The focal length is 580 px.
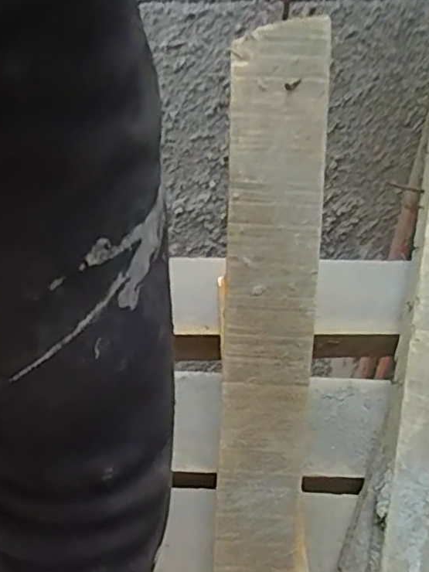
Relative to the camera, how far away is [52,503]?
0.174m

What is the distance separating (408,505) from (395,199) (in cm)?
91.6

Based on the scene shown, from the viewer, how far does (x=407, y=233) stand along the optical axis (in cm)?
120.7

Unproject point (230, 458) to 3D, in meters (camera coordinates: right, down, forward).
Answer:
(0.010, 0.107, 0.343)

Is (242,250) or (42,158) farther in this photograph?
(242,250)

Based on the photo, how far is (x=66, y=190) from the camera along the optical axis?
161 millimetres

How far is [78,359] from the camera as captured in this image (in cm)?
17.3

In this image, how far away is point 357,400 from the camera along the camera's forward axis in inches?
20.89

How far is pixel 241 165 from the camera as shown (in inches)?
13.81

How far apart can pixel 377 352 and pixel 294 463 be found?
27.2cm

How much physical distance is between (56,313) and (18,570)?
0.087 metres

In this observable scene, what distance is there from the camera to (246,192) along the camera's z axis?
13.77 inches

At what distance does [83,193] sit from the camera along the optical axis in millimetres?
164

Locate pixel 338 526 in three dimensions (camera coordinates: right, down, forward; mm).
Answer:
(104, 201, 450)

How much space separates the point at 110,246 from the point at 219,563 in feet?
0.826

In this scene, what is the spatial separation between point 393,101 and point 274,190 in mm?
839

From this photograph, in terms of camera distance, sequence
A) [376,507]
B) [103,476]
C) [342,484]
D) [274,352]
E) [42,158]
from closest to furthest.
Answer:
1. [42,158]
2. [103,476]
3. [274,352]
4. [376,507]
5. [342,484]

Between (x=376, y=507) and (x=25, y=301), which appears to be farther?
(x=376, y=507)

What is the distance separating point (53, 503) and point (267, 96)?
0.259 metres

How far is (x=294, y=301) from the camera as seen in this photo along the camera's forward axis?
13.64 inches

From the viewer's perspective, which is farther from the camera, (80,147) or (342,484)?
(342,484)

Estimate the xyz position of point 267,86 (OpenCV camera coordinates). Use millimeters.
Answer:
(30, -106, 352)

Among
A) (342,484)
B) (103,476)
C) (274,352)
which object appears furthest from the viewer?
(342,484)
